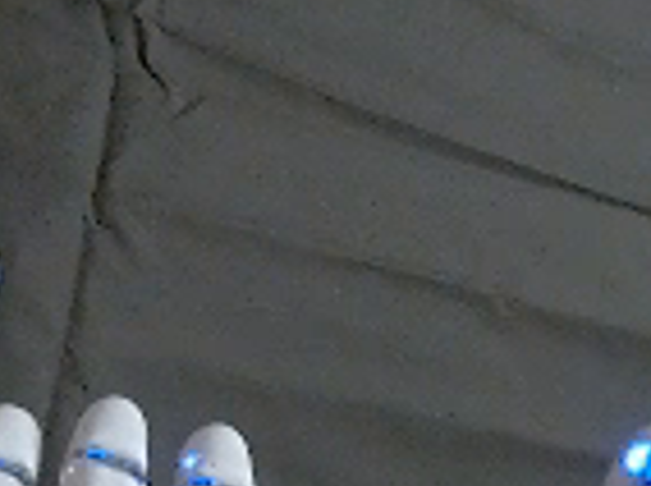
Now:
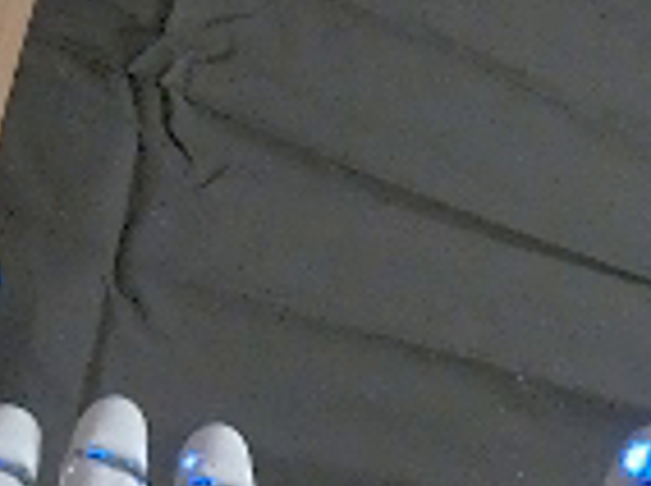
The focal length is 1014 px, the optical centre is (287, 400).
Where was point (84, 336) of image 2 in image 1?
[66, 269]
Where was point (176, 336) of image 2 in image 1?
[158, 265]
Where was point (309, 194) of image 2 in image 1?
[286, 123]
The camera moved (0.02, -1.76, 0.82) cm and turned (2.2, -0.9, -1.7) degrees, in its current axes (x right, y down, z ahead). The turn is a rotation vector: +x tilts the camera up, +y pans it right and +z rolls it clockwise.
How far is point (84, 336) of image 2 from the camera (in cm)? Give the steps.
In image 1: (66, 269)
Lens distortion: small, but non-square pixels can throw off triangulation
Depth by eye ≈ 60.4 cm
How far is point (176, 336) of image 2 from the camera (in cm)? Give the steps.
In image 1: (158, 265)
Lens distortion: small, but non-square pixels can throw off triangulation
Depth by eye ≈ 62.2 cm
